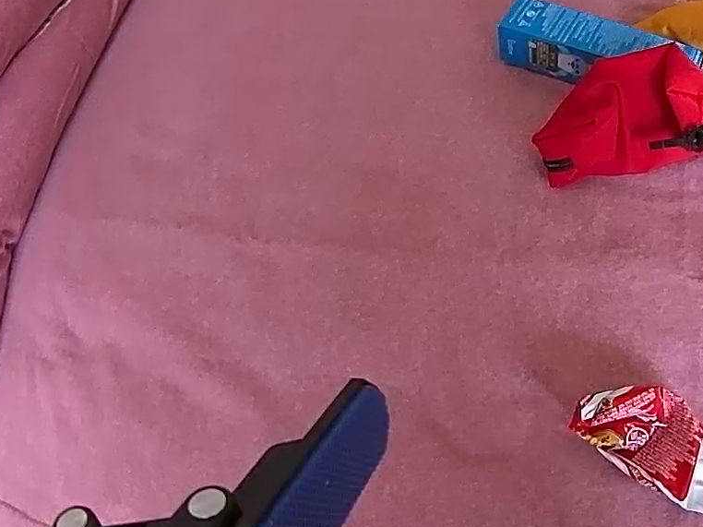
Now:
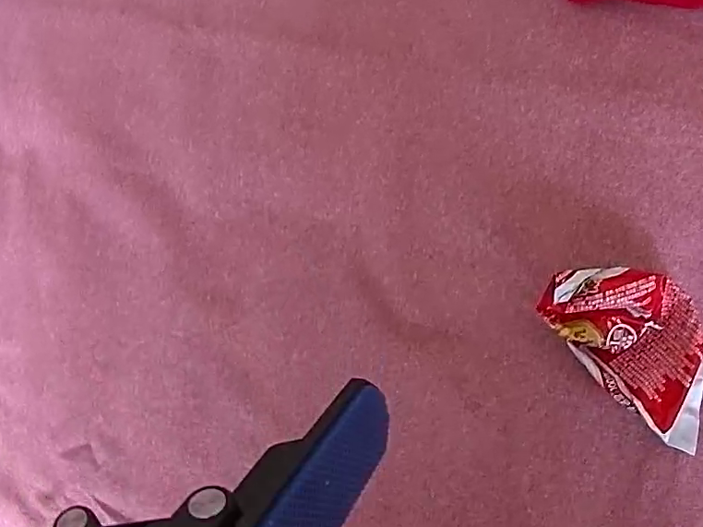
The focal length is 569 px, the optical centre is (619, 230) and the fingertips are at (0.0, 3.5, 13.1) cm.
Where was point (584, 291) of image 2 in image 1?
[603, 408]
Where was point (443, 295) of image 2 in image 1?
[496, 429]
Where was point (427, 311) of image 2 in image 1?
[485, 443]
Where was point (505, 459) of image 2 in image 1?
out of view
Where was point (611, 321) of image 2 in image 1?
[626, 427]
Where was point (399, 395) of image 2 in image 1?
[473, 507]
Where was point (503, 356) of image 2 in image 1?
[549, 467]
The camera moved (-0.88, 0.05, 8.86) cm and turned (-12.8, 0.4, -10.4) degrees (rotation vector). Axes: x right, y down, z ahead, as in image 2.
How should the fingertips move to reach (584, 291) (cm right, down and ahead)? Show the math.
In image 1: (603, 408)
Lens distortion: too large to triangulate
Depth by eye ≈ 24.7 cm
Right of the camera = (x − centre x) × depth ÷ focal length = (584 − 619) × 24.7 ÷ 569 = -1.5 cm
Down from the camera = (y − centre y) × depth ÷ focal length = (291 − 230) × 24.7 ÷ 569 = 2.6 cm
Offset = (right, down, depth) − fingertips = (-1.5, 2.6, 24.7) − (0.0, 3.5, 13.1) = (-1.5, -0.9, 11.6) cm
Between the fingers? no
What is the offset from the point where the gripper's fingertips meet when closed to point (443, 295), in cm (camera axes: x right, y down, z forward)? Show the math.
In image 1: (496, 429)
Lens distortion: too large to triangulate
Depth by eye ≈ 25.9 cm
Right of the camera ≈ -8.4 cm
Down from the camera ≈ 3.1 cm
Offset = (right, down, depth) − fingertips = (-8.4, 3.1, 25.9) − (0.0, 3.5, 13.1) = (-8.4, -0.4, 12.8) cm
Between the fingers? no
